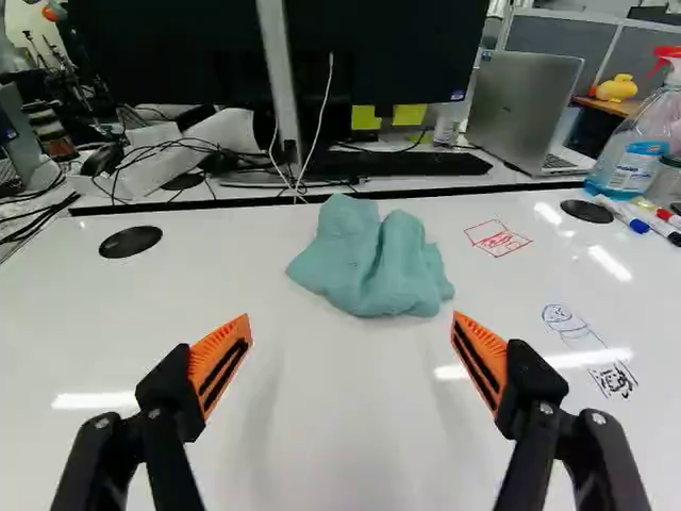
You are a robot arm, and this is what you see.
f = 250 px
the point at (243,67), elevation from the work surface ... 205 millimeters
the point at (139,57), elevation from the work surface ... 222 millimeters
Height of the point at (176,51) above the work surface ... 228 millimeters
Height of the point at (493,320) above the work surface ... 0 millimeters
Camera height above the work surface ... 244 millimeters
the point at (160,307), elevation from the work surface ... 0 millimeters
